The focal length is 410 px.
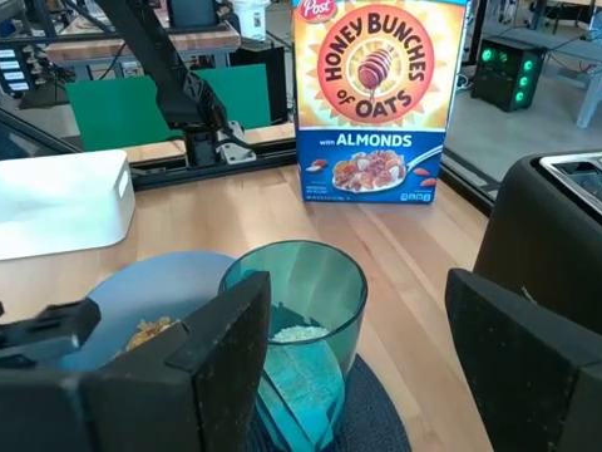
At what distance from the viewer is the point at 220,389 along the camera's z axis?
0.223 feet

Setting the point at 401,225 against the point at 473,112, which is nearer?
the point at 401,225

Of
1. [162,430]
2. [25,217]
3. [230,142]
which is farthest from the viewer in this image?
[230,142]

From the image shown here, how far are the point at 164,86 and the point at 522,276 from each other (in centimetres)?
49.9

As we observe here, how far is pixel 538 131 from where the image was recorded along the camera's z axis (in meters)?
2.807

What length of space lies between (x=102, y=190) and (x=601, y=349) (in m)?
0.654

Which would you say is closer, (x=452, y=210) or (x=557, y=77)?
(x=452, y=210)

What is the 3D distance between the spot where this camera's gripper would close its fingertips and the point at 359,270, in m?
0.147

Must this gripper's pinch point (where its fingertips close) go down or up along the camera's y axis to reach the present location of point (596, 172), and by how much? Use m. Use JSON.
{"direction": "up", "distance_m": 0.060}

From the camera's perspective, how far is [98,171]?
0.600 m

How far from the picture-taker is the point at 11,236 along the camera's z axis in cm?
51.2

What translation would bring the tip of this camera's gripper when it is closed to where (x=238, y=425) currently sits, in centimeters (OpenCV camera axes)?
(-2.6, 2.1, -3.0)

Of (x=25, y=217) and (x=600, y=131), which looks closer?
(x=25, y=217)

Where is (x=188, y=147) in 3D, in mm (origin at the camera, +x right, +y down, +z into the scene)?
(-183, -129, 670)

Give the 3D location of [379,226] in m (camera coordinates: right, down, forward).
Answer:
(0.109, 0.001, 0.561)

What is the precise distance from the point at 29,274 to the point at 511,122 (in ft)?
10.500

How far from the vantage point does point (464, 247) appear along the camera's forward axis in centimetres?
51.4

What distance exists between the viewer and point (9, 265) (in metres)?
0.527

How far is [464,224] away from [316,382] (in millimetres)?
398

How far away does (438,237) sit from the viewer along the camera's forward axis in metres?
0.534

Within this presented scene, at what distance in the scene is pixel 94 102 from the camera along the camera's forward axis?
65.29 inches

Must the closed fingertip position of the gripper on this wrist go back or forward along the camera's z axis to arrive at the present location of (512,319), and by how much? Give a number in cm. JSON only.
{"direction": "back", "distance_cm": 3.6}

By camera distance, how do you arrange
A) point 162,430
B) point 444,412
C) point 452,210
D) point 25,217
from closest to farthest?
point 162,430
point 444,412
point 25,217
point 452,210

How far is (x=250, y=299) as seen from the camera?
0.085 metres

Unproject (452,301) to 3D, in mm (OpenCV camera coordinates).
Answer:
(38, 19, 101)

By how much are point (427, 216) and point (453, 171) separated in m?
0.122

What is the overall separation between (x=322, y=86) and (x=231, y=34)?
144.5cm
